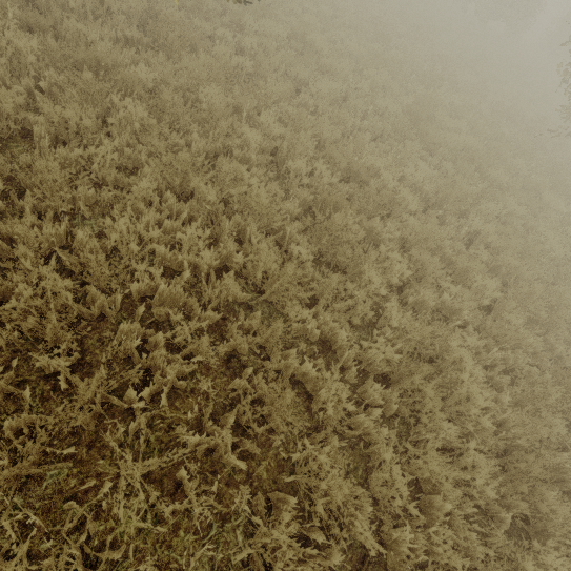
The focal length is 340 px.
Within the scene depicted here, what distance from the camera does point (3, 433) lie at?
2.63 m

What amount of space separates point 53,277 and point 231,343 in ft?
5.76

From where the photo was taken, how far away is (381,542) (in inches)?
133

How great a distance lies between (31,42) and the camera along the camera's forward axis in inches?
171

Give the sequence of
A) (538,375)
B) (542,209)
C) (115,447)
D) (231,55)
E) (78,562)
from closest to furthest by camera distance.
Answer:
(78,562)
(115,447)
(538,375)
(231,55)
(542,209)

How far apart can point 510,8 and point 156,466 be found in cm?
2817

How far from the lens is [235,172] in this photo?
460 centimetres

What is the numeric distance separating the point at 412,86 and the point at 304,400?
35.2ft

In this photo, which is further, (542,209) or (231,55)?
(542,209)

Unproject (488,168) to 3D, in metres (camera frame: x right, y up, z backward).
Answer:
(5.23, 3.05, -8.89)

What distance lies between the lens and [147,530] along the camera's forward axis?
2703 millimetres

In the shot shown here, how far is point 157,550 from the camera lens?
267 cm

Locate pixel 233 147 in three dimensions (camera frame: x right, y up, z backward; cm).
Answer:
(-87, 230, -547)

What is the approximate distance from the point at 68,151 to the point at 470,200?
7.11 meters

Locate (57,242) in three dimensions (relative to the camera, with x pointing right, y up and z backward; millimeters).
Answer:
(-2478, 471, -3503)

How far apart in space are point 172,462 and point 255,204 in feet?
9.97

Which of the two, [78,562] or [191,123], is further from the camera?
[191,123]

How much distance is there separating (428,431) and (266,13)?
33.1ft

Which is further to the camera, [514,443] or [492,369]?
[492,369]

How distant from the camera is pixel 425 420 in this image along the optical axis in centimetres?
386

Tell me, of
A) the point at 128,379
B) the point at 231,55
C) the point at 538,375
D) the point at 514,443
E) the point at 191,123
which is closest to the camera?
the point at 128,379

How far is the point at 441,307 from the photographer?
556 cm

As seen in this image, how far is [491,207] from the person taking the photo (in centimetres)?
723
